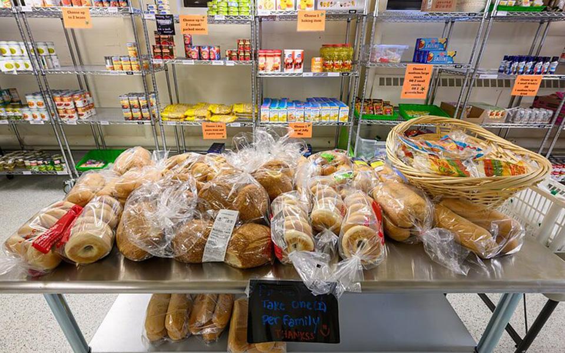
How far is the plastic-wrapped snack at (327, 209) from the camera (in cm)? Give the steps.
Edges: (324, 176), (324, 230)
Real size ≈ 14.6 cm
Size in pixels = 230 − 176 = 54 px
Focal length ≈ 280 px
Distance = focal length × real size / size in pixels = 280 × 14.6 / 54 = 75.7 cm
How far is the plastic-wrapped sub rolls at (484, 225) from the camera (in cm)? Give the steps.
Edges: (434, 205), (519, 249)
Real size ≈ 26.2 cm
Size in pixels = √((519 − 434)² + (249 − 205)²) = 96 px
Distance = focal length × real size / size in pixels = 280 × 26.2 / 96 = 76.4 cm
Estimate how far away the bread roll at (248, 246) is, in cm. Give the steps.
Edges: (226, 251), (273, 251)
Real size ≈ 11.9 cm
Size in pixels = 273 − 226 = 47 px
Distance = focal length × real size / size in pixels = 280 × 11.9 / 47 = 70.9 cm
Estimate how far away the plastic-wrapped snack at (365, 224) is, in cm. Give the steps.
Edges: (362, 191), (362, 266)
Real size ≈ 18.9 cm
Size in pixels = 266 − 191 = 75 px
Distance = focal length × real size / size in pixels = 280 × 18.9 / 75 = 70.6 cm
